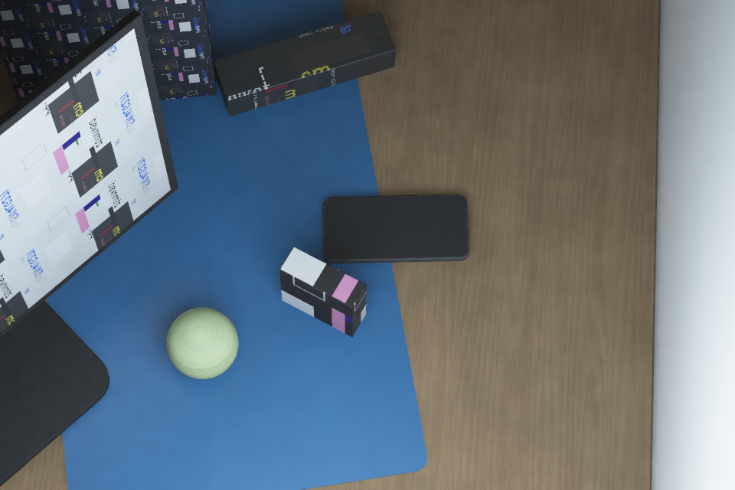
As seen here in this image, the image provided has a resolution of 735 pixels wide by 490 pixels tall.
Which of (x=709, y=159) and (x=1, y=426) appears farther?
(x=1, y=426)

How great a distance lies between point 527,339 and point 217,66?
1.335ft

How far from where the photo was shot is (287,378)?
1.688 m

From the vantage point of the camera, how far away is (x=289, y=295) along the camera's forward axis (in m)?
1.691

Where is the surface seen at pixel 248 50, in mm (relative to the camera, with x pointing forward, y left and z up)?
(1778, 118, 193)

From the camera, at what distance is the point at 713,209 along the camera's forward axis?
144.7cm

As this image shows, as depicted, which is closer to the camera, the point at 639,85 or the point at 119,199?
the point at 119,199

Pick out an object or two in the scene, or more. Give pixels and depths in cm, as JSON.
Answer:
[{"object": "phone", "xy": [395, 229], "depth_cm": 173.8}]

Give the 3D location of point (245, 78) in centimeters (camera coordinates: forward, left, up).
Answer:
(176.6, 12.0, 16.4)

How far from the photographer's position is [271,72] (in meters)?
1.769

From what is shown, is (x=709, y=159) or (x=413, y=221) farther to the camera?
(x=413, y=221)

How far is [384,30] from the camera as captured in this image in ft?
5.866

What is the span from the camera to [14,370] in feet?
5.507

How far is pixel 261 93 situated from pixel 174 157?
0.107m

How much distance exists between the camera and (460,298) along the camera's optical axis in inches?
67.79

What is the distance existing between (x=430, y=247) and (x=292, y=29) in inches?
11.01

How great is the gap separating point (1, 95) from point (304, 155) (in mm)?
311

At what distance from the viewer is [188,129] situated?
1.785 metres
